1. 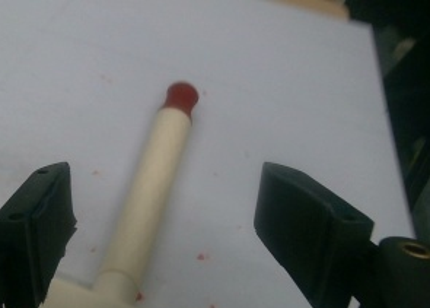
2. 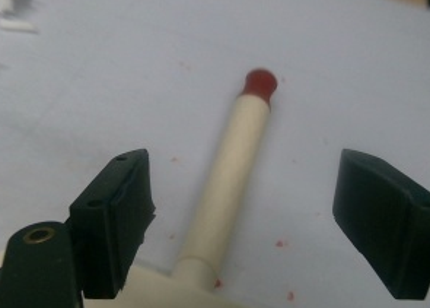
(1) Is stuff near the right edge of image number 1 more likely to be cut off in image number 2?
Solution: Yes
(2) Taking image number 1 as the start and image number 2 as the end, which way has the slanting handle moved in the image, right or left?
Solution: Right
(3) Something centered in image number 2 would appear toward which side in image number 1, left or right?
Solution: Left
